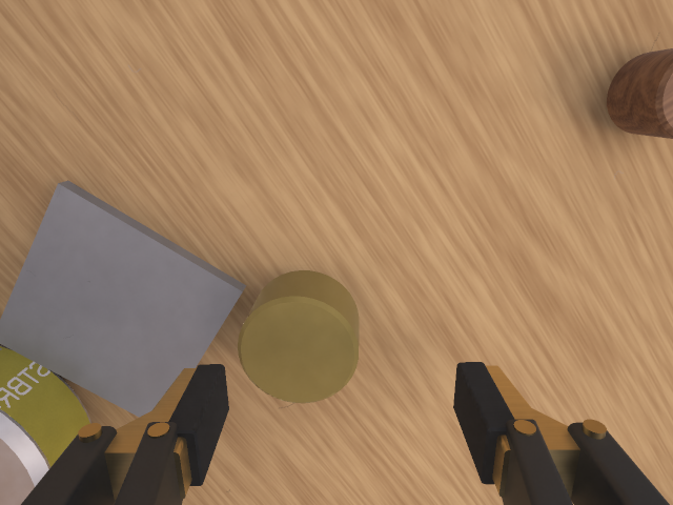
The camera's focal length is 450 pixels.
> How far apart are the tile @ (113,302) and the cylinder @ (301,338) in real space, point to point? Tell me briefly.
About 7.6 cm apart.
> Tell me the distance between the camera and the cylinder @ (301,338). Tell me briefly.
Looks like 14.9 cm.
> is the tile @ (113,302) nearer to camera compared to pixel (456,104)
No.
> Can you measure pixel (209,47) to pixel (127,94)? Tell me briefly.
roughly 3.2 cm
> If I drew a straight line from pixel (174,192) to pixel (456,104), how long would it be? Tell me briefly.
roughly 10.2 cm
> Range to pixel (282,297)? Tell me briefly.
Maybe 14.6 cm.
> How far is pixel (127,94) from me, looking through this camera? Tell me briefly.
15.2 cm, roughly.
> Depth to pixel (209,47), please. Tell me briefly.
About 14.6 cm from the camera.
